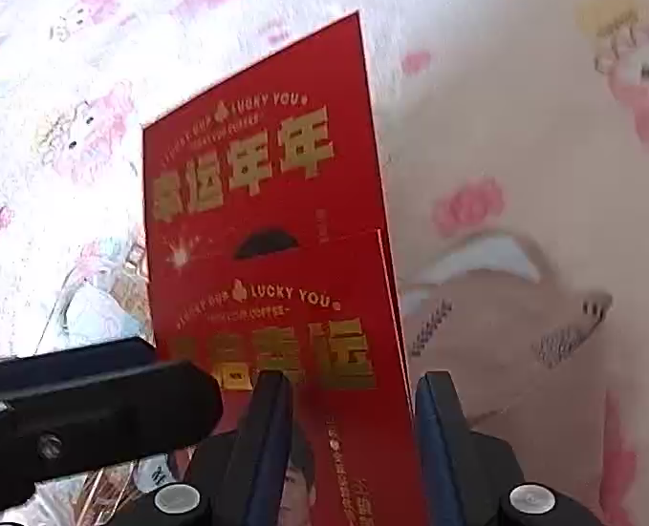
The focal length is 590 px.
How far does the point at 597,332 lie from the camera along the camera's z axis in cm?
18.4

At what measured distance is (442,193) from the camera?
0.795ft

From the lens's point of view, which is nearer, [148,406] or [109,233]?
[148,406]

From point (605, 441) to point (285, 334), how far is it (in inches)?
4.34

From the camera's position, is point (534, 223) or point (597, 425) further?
point (534, 223)

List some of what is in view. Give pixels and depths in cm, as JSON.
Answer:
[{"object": "beige fabric pouch", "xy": [503, 335], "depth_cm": 18.1}]

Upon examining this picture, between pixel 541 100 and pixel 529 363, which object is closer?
pixel 529 363

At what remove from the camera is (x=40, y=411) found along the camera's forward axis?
102 mm

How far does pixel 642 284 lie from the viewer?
18.8 cm

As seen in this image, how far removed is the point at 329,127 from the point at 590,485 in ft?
0.431

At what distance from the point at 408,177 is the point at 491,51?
84 mm

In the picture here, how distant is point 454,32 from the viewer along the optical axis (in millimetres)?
288

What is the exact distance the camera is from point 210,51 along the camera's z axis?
36.1 cm

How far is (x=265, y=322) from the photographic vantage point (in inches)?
5.38

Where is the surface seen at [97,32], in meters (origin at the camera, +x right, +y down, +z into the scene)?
(-0.194, -0.191, 0.446)

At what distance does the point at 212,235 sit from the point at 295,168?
30 millimetres

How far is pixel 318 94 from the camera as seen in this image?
0.428 feet

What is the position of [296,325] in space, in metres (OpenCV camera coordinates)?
(-0.006, 0.014, 0.132)
